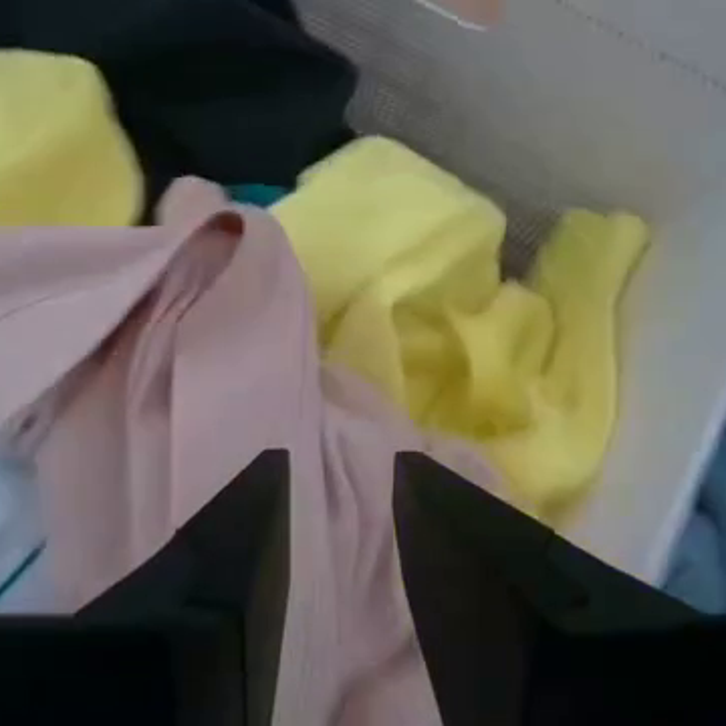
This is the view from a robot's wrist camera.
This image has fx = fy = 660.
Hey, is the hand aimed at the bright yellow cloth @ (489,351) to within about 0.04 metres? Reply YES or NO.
NO
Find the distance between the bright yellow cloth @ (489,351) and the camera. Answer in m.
About 0.217 metres
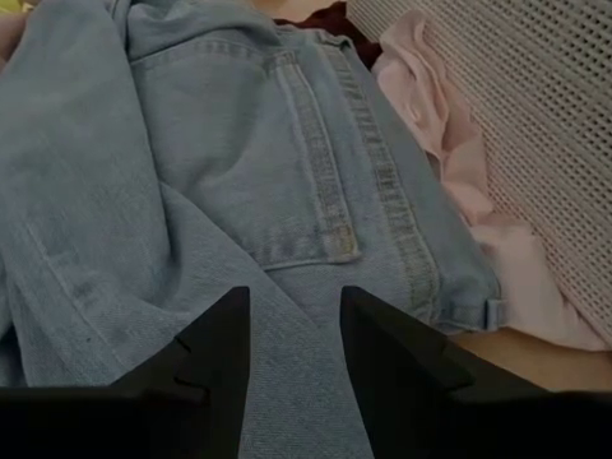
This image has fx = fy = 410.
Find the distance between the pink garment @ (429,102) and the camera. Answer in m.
About 0.232 metres
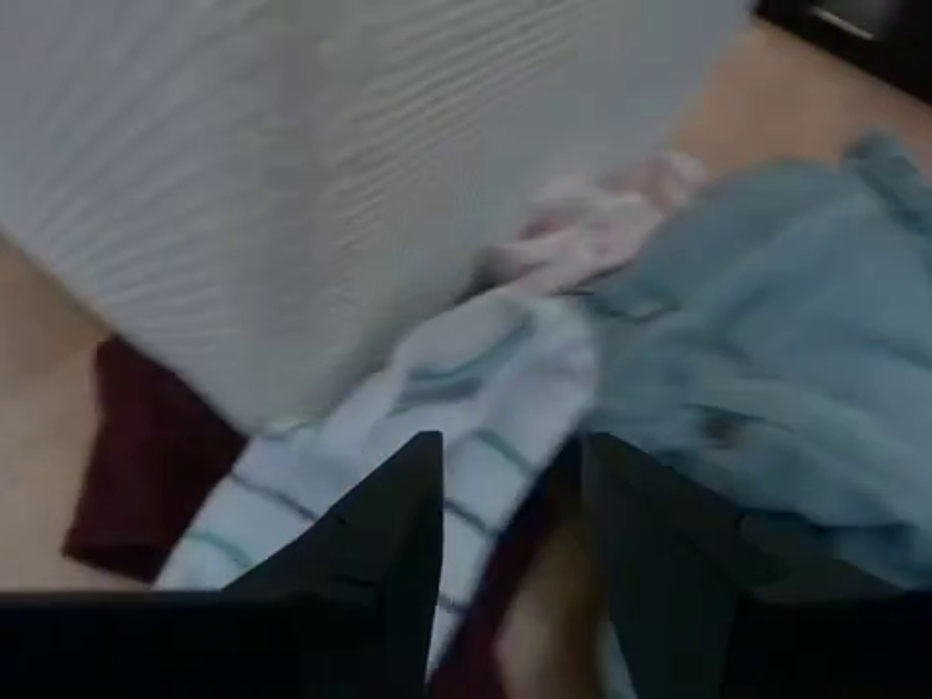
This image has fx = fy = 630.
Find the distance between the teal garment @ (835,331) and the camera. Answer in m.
About 0.208 metres
